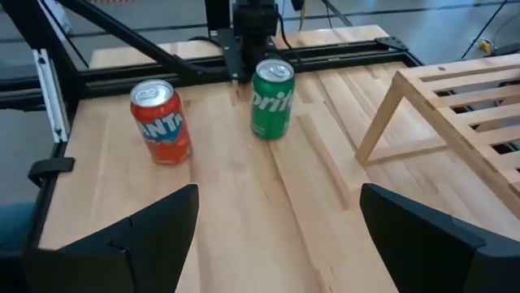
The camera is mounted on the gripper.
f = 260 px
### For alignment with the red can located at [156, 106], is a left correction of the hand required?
yep

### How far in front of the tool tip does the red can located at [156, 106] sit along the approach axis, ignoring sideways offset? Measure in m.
0.232 metres ahead.

